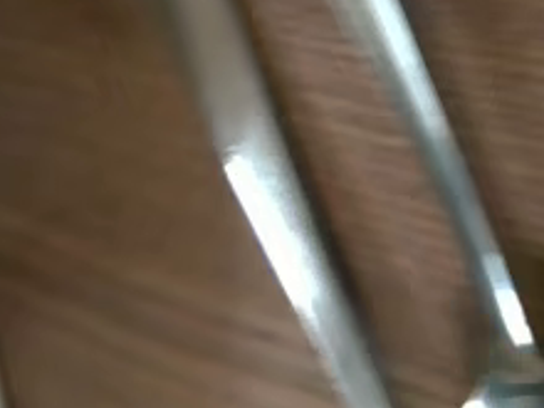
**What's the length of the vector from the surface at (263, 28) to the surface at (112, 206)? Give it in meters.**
Approx. 0.055 meters

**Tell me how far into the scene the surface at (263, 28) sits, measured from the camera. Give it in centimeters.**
Approx. 12.7 centimeters

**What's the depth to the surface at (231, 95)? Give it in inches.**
Approx. 5.3 inches

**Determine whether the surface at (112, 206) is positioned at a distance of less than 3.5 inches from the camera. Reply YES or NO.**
NO

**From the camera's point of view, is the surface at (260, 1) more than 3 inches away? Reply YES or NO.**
YES

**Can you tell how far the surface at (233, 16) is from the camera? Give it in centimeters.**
Approx. 12.9 centimeters

